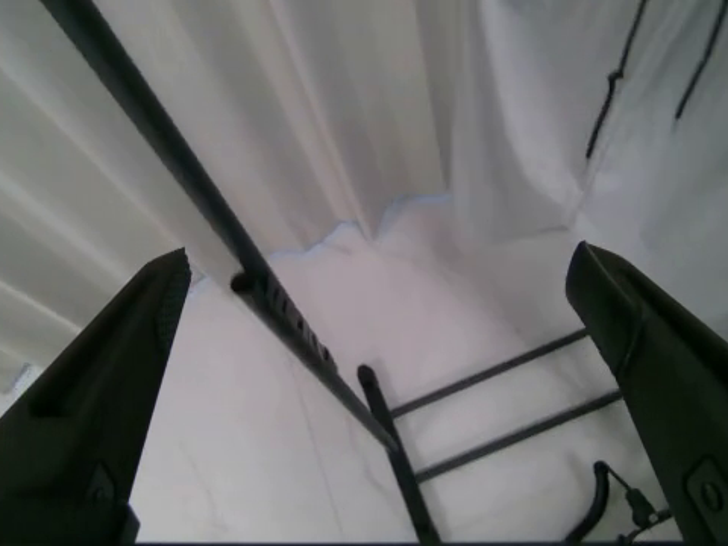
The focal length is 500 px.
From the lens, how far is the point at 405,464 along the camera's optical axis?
3.188 ft

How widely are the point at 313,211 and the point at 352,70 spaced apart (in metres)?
0.391

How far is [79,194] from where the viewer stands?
985 mm

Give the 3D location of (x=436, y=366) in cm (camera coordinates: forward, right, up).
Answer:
(109.5, 15.6, -20.6)

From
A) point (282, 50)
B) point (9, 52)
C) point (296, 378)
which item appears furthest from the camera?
point (296, 378)

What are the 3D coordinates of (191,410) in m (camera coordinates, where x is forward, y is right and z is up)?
(1.166, -0.419, -0.333)

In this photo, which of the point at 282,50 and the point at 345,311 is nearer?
the point at 282,50

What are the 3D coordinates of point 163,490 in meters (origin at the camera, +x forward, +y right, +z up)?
(1.076, -0.455, -0.492)

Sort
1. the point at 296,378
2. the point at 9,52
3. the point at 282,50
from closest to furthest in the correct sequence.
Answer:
1. the point at 9,52
2. the point at 282,50
3. the point at 296,378

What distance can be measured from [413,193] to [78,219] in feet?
2.715

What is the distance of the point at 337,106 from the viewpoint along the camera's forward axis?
3.379ft

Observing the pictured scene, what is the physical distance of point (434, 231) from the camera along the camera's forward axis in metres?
1.292

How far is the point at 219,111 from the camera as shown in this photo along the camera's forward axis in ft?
3.159

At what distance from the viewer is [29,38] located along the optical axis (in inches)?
29.09

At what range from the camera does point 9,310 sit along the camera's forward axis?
3.626ft

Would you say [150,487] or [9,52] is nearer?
[9,52]

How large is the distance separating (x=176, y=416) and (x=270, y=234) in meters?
0.513

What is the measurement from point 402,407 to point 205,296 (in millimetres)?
638

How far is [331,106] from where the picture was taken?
1.017m

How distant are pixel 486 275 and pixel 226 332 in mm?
671

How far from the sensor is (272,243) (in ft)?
4.345

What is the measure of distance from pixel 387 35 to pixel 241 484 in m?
0.980

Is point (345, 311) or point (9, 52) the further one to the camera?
point (345, 311)
